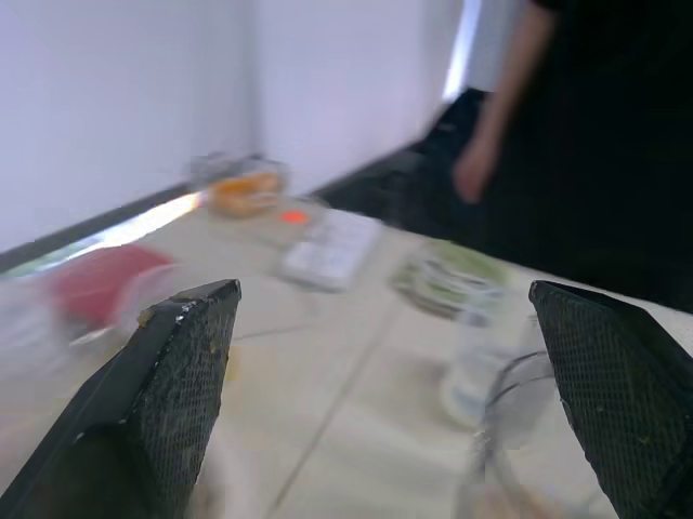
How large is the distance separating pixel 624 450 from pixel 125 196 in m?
0.85

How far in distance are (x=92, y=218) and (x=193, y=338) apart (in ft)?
2.58

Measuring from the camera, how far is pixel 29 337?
1.035 ft

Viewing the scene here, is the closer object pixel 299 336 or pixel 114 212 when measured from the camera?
pixel 299 336

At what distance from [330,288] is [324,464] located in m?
0.24

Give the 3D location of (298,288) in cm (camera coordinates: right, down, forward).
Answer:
(-6.3, 3.7, 56.8)

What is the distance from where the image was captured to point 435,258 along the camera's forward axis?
0.64 metres

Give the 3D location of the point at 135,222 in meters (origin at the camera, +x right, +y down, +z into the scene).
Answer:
(-0.391, -0.071, 0.791)

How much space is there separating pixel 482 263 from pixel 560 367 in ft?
1.92

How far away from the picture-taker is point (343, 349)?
0.48 meters

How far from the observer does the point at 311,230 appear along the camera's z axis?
67.2cm

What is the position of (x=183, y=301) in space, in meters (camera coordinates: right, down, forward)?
(-0.030, 0.008, 0.080)

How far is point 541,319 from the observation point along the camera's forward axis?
3.84 inches

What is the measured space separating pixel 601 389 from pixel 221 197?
68.3cm

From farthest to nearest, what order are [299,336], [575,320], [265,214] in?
[265,214] → [299,336] → [575,320]

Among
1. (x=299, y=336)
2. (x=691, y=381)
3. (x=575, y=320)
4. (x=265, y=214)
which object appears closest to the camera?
(x=691, y=381)

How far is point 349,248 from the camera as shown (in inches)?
24.90

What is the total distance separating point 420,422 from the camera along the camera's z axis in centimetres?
40.3

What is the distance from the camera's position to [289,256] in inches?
23.37

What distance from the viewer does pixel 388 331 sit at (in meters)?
0.51

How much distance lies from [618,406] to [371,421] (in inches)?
13.98

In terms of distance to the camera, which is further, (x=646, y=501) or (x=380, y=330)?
(x=380, y=330)

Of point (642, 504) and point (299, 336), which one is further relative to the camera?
point (299, 336)
